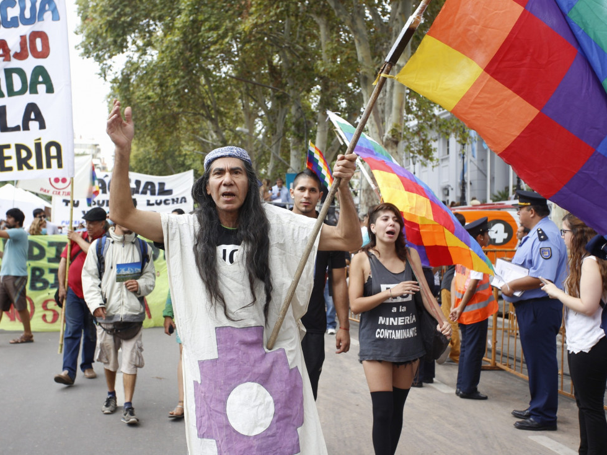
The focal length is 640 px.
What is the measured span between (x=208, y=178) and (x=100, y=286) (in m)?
3.40

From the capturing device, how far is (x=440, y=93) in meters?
3.01

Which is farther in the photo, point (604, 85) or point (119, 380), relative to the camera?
point (119, 380)

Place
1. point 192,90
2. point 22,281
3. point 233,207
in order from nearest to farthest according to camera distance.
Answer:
point 233,207
point 22,281
point 192,90

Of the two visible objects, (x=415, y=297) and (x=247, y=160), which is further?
(x=415, y=297)

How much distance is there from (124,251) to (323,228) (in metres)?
3.52

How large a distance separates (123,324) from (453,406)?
128 inches

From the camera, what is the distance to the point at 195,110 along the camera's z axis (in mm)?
30417

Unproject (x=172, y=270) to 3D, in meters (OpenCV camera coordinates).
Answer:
(-0.58, 0.19, 2.82)

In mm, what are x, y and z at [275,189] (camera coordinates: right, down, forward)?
(-925, -1242, 21190)

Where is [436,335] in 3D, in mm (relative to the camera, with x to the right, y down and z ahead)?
(882, 715, 4273)

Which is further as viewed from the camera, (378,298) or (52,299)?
(52,299)

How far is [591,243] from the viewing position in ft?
12.6

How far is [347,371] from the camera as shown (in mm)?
7698

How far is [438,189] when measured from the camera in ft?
145

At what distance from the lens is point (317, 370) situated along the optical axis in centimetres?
445

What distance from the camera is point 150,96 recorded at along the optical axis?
22957 millimetres

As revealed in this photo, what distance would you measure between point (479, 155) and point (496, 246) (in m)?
28.9

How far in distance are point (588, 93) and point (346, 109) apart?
25426mm

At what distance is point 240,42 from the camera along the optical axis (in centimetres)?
2073

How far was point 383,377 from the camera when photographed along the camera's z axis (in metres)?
4.10

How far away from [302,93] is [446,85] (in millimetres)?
24750

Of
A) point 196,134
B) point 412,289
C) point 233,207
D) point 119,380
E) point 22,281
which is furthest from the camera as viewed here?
point 196,134
